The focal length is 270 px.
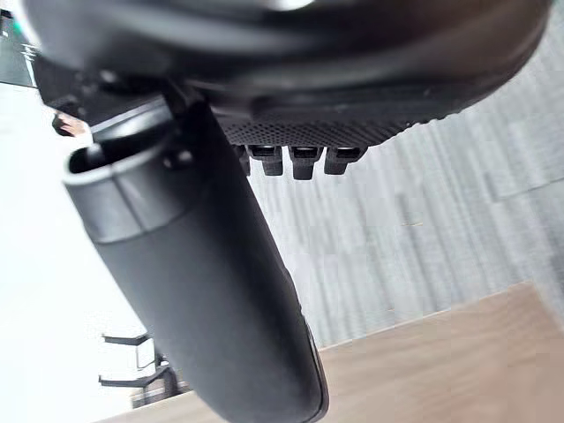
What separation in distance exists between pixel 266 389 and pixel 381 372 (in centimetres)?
23.3

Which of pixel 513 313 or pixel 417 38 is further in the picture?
pixel 513 313

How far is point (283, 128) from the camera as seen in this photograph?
0.066 m

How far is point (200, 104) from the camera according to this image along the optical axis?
0.165 ft

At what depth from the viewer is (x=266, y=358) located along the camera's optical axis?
0.060 metres

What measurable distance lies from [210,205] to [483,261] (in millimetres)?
748

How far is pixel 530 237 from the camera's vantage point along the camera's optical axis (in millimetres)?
531

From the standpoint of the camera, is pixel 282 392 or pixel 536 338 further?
pixel 536 338

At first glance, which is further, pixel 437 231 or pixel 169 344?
pixel 437 231

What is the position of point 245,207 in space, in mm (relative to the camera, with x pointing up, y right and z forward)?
(1, -7, 55)

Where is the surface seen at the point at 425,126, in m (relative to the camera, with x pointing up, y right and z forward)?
(0.234, 0.397, 0.727)

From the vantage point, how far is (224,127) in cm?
6.4

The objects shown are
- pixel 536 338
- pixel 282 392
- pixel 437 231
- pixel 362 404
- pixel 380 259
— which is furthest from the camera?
pixel 380 259

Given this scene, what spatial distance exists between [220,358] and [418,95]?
0.068 m

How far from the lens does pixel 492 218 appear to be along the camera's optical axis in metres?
0.591

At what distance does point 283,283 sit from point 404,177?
817mm

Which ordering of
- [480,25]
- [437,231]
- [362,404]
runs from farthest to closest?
[437,231]
[362,404]
[480,25]

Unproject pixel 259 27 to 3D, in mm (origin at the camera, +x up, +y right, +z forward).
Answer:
(28, -3, 41)

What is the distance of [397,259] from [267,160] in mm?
797

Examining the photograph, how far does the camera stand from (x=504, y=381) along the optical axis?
12.14 inches

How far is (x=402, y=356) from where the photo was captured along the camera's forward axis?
0.262m

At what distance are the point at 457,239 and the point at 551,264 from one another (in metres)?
0.181

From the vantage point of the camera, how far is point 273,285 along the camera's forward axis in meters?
0.060
